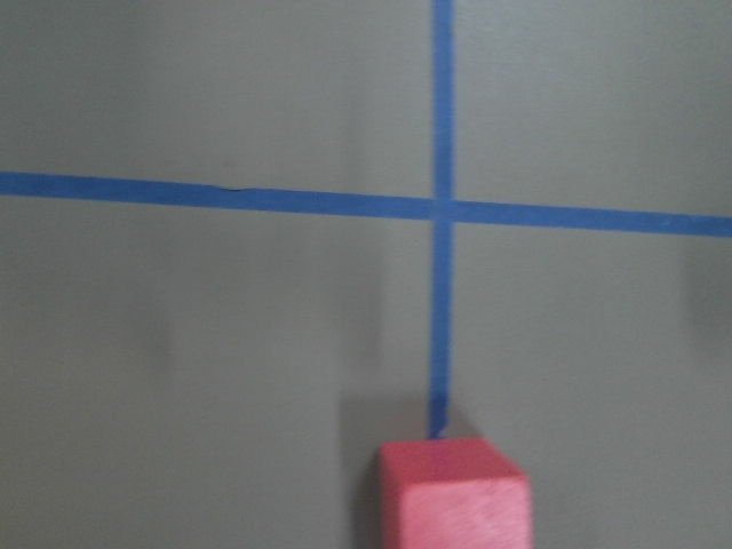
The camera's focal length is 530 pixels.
I need the actual distance from the block at column 454, row 493 to the surface at column 451, row 265, not the on-screen one. (in centimeters) -> Estimated: 9.2 cm.
How far is the surface at column 710, row 124 from the surface at column 698, row 198, in centimeters? -> Just about 3.4 cm.
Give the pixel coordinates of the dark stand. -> I can't spot any dark stand.
